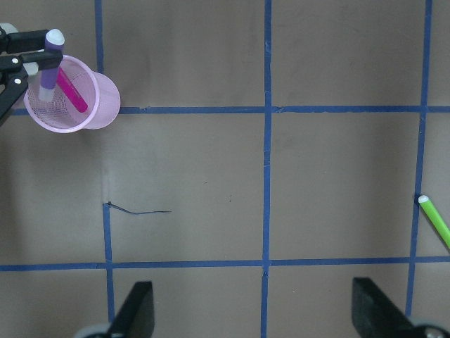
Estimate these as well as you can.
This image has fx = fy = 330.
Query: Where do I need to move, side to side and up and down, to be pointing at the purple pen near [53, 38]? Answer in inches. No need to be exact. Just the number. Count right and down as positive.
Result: -7, -6
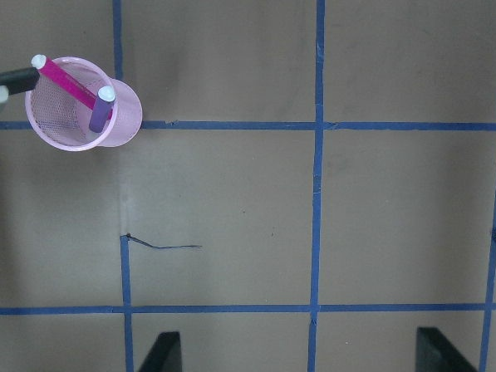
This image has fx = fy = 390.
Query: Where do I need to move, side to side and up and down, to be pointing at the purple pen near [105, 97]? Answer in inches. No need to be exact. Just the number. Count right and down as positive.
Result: -6, -5
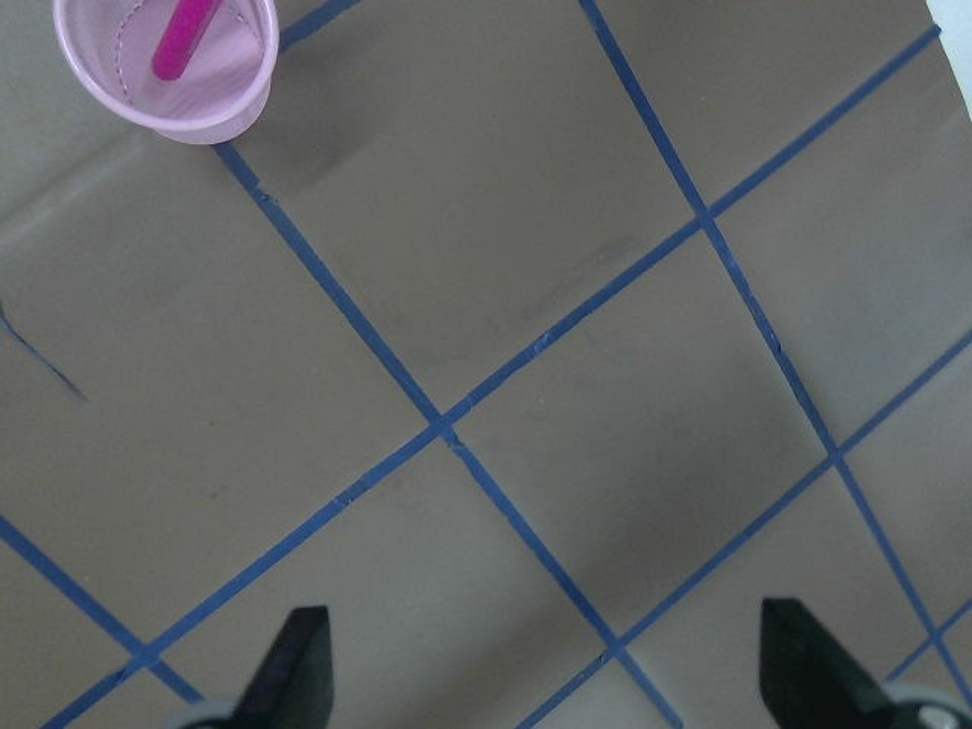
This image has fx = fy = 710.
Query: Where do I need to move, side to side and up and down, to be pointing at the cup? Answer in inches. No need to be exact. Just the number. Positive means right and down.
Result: -9, -8
